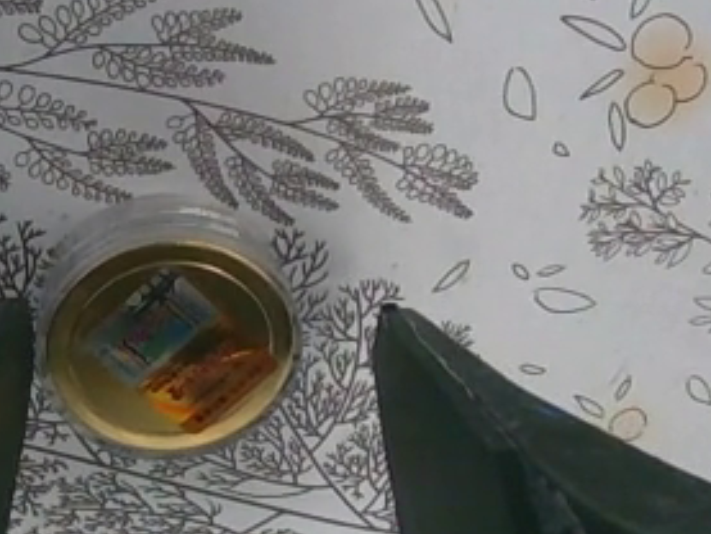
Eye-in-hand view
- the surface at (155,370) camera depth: 14.6 centimeters
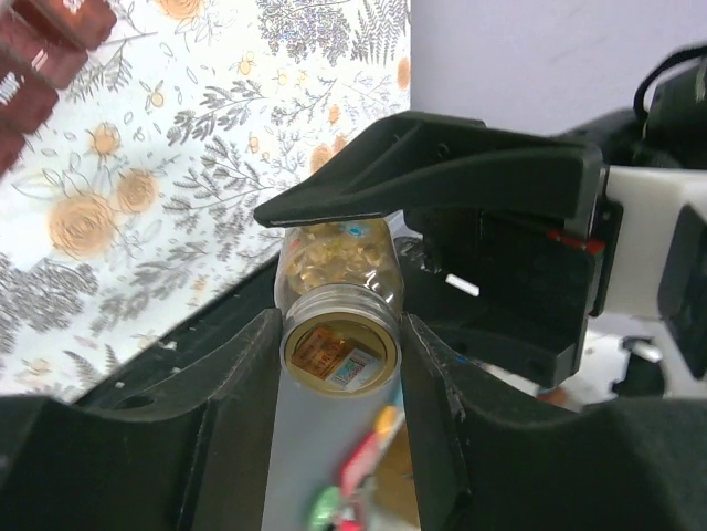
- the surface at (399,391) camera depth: 88.0 centimeters
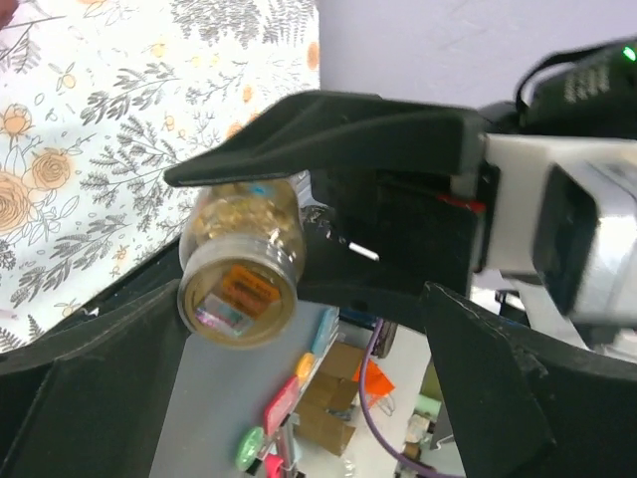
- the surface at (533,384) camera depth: 7.5 centimeters
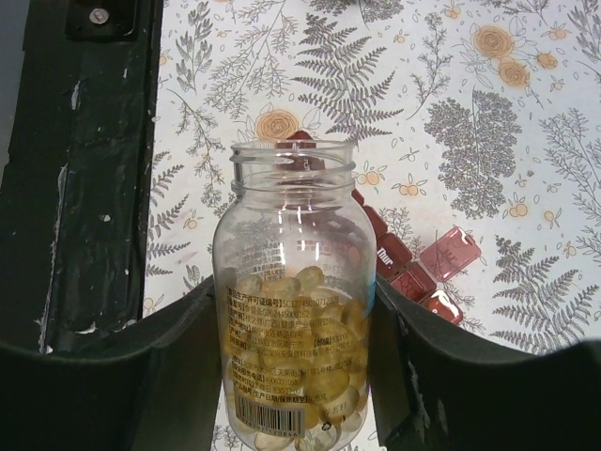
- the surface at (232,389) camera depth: 11.1 centimeters
